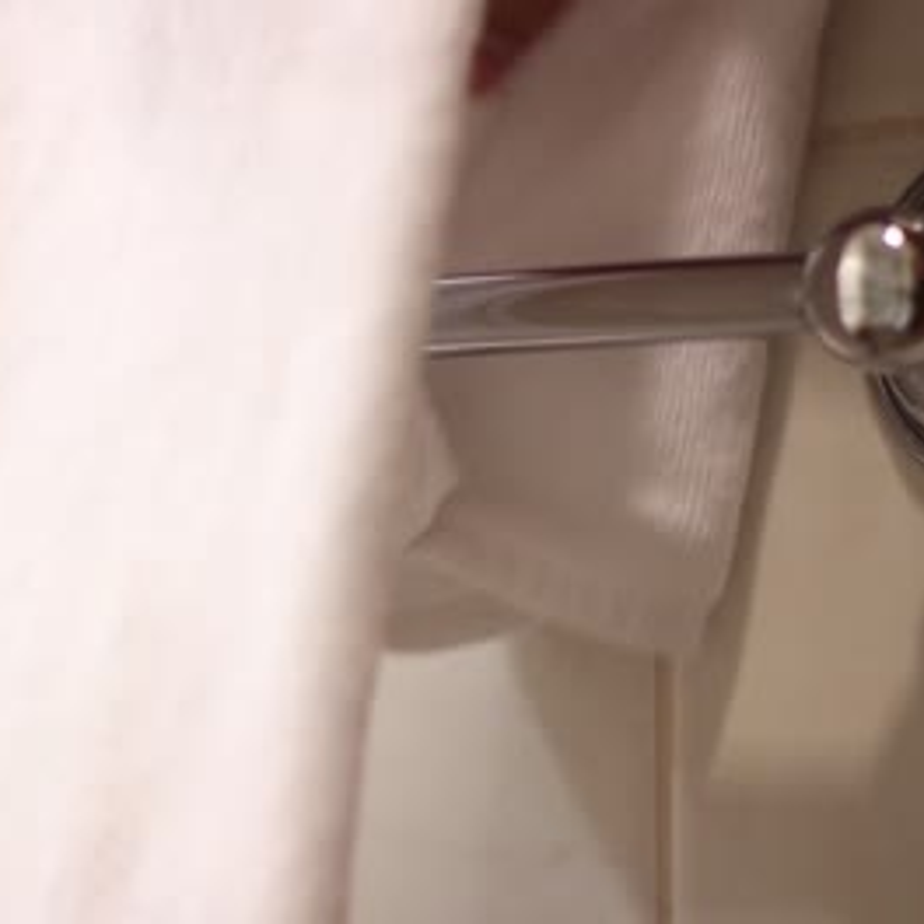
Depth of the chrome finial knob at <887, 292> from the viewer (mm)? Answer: 613
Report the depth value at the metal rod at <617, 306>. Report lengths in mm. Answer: 640
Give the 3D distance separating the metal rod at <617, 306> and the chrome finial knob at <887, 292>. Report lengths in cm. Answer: 6
